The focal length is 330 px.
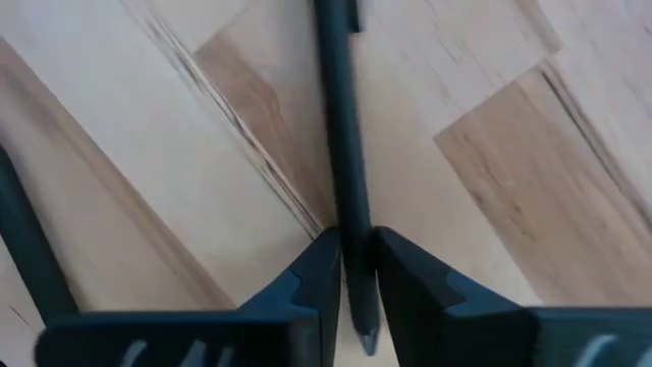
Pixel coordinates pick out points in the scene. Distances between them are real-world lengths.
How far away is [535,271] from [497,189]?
2.9 cm

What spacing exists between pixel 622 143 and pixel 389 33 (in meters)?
0.069

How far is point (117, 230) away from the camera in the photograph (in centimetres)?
9.1

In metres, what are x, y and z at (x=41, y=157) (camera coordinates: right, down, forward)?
(-0.076, -0.007, 0.085)

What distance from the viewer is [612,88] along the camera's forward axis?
0.270ft

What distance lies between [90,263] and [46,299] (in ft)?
0.057

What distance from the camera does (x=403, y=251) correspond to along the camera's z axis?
0.274 feet

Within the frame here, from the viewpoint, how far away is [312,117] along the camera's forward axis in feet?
0.261

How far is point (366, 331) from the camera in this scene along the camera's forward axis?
0.092 meters

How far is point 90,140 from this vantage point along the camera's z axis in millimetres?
84

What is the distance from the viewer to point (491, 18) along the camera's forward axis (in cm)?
7.8

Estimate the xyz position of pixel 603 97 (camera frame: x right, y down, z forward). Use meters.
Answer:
(0.069, -0.022, 0.083)

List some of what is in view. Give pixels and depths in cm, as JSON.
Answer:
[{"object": "black pen", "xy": [336, 121], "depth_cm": 7.9}]

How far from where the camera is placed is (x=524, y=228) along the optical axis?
0.092 metres

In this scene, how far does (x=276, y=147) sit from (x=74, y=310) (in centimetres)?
7.9
